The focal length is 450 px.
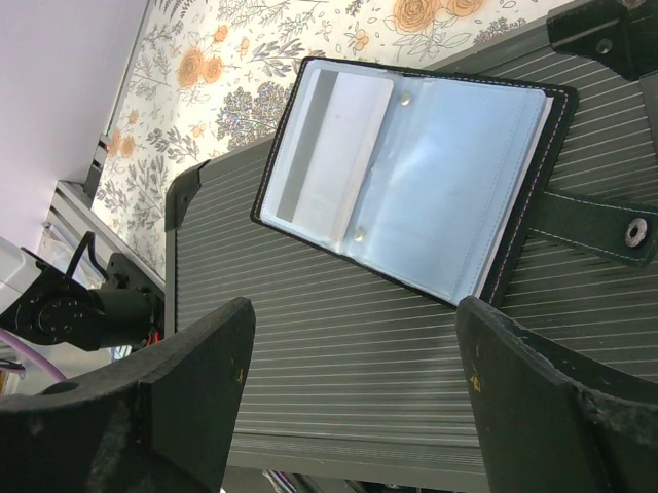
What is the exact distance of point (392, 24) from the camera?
351 mm

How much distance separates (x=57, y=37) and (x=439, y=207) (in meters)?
0.62

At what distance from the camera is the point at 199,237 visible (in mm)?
311

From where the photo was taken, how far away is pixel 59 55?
2.015ft

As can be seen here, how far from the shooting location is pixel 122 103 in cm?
59.9

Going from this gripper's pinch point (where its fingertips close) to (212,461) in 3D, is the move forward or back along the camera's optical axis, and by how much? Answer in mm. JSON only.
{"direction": "back", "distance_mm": 40}

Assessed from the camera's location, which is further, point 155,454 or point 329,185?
point 329,185

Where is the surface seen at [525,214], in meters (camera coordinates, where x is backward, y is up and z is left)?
(-0.177, 0.013, -0.081)

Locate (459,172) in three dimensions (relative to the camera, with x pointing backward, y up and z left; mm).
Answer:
(-195, 33, -58)

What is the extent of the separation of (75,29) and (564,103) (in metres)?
0.66

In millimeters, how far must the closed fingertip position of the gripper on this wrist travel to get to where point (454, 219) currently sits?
73

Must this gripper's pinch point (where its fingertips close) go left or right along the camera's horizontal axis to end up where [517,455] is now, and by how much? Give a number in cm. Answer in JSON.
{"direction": "right", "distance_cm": 3.1}

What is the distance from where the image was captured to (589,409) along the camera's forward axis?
6.2 centimetres

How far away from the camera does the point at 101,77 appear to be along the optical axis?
66.1cm

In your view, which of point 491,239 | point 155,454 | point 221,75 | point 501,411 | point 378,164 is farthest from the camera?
point 221,75

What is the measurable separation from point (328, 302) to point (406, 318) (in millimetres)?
47

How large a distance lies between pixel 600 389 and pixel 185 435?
7.9 cm

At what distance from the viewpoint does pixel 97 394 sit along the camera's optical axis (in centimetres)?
7.0

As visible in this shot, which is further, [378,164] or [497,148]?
[378,164]

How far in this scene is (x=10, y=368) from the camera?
72.9cm

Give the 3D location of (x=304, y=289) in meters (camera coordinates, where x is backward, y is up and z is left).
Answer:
(-0.249, -0.024, 0.013)

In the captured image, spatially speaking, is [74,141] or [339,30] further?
[74,141]

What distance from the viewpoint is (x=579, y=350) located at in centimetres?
16.4

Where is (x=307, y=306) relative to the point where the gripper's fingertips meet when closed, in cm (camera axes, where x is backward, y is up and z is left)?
(-9.8, -1.3, 2.0)

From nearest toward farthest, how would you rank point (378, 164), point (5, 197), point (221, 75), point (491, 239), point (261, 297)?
point (491, 239) < point (378, 164) < point (261, 297) < point (221, 75) < point (5, 197)

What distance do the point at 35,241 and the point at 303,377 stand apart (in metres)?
0.65

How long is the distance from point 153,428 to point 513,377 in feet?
0.23
